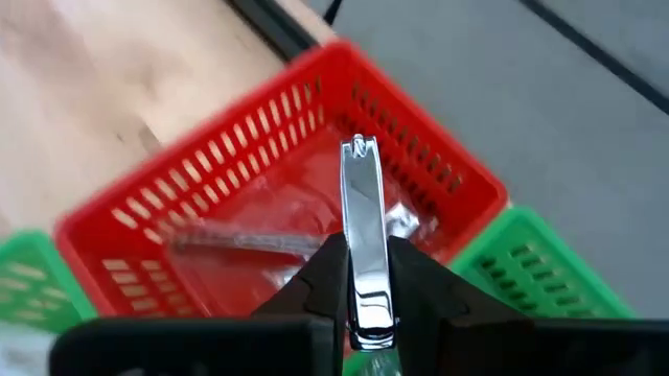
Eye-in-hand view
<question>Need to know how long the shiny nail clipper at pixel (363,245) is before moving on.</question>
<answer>about 6.6 cm</answer>
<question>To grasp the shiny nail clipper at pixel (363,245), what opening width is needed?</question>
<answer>about 1.1 cm</answer>
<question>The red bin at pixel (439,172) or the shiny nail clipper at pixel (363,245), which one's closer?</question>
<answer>the shiny nail clipper</answer>
